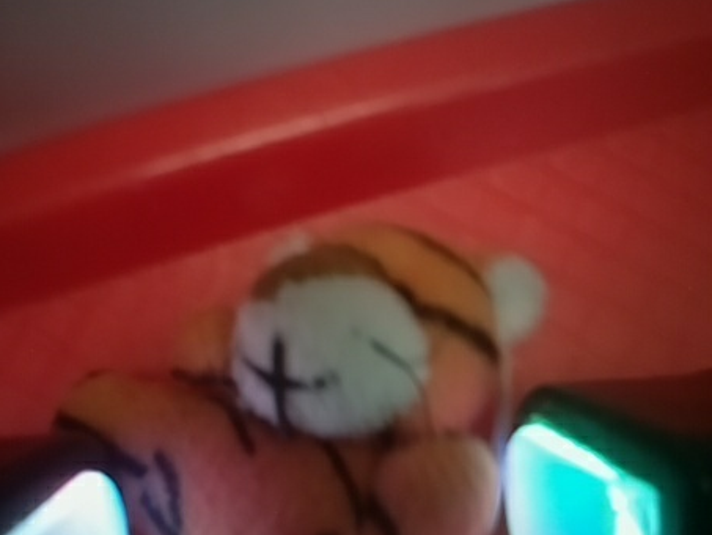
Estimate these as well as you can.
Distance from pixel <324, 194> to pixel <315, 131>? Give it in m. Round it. ~0.01 meters
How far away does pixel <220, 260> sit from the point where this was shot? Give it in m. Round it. ~0.08 meters
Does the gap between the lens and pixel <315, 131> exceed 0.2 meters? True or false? False
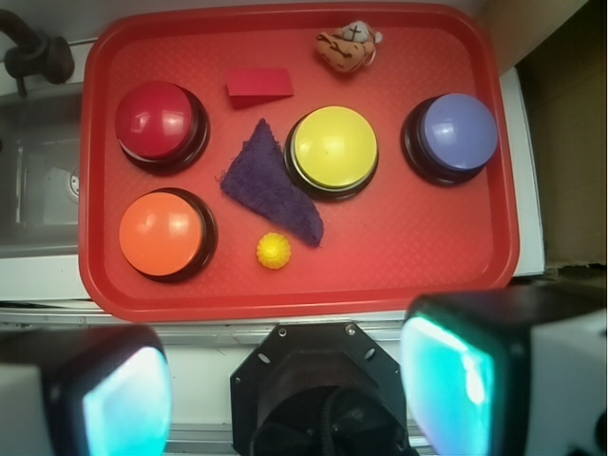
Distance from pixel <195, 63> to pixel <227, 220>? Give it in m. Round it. ~0.16 meters
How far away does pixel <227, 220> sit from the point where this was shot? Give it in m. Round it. ~0.30 meters
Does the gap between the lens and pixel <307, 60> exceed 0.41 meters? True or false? False
